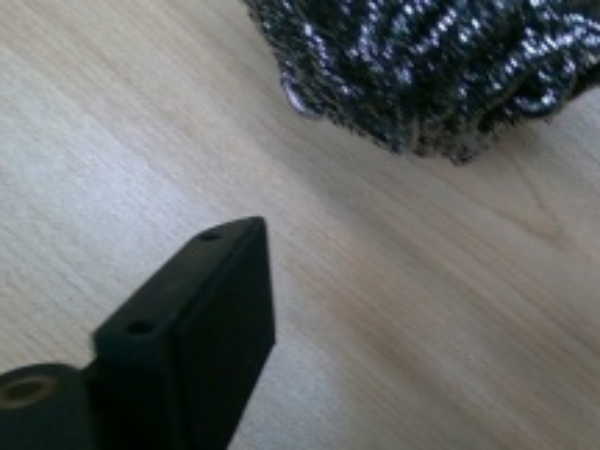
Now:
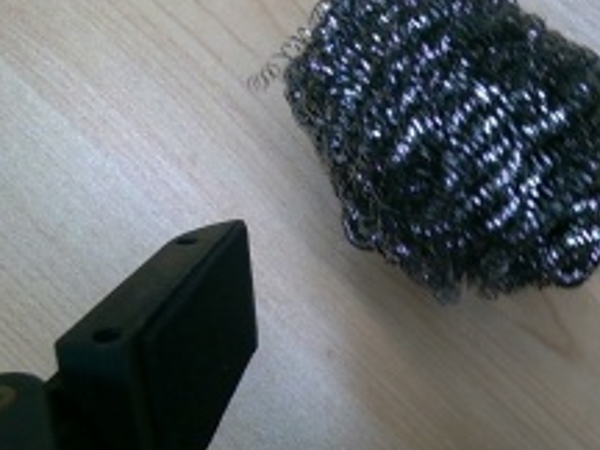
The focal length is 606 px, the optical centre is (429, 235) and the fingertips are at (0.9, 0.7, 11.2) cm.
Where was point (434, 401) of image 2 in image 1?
[419, 310]
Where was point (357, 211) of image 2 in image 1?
[290, 55]
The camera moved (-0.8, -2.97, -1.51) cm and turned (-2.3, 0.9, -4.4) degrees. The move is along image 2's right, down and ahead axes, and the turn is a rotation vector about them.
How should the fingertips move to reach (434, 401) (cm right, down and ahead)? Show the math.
Same point in image 1: (419, 310)
Lens distortion: small
Corrected for the turn = (419, 310) rotated by (2.3, -0.9, 4.4) degrees = (405, 284)
Parallax in y = 284 - 401 = -117 px
Pixels from centre = 284 - 235 = 49 px
Depth = (focal length · move down - pixels from centre · move ahead) / parallax = (606 · (-2.97) - 49 · (-1.51)) / (-117) = (-1799.82 - (-73.99)) / (-117) = -1725.83 / (-117) = 14.8 cm
Right of the camera = (x - centre x) · depth / focal length = (434 - 429) · 14.8 / 606 = 0.1 cm
Down from the camera = (y - centre y) · depth / focal length = (401 - 235) · 14.8 / 606 = 4.1 cm
From the fingertips = (right, down, depth) - fingertips = (0.1, 4.1, 14.8) - (0.9, 0.7, 11.2) = (-0.8, 3.4, 3.6) cm
Between the fingers? no
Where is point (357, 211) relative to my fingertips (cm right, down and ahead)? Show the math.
Same point in image 1: (290, 55)
Lens distortion: small
Corrected for the turn = (290, 55) rotated by (2.3, -0.9, 4.4) degrees = (293, 17)
Parallax in y = 17 - 211 = -194 px
Pixels from centre = 17 - 235 = -218 px
Depth = (focal length · move down - pixels from centre · move ahead) / parallax = (606 · (-2.97) - (-218) · (-1.51)) / (-194) = (-1799.82 - 329.18) / (-194) = -2129 / (-194) = 11.0 cm
Right of the camera = (x - centre x) · depth / focal length = (357 - 429) · 11.0 / 606 = -1.3 cm
Down from the camera = (y - centre y) · depth / focal length = (211 - 235) · 11.0 / 606 = -0.4 cm
From the fingertips = (right, down, depth) - fingertips = (-1.3, -0.4, 11.0) - (0.9, 0.7, 11.2) = (-2.2, -1.1, -0.2) cm
Between the fingers? maybe
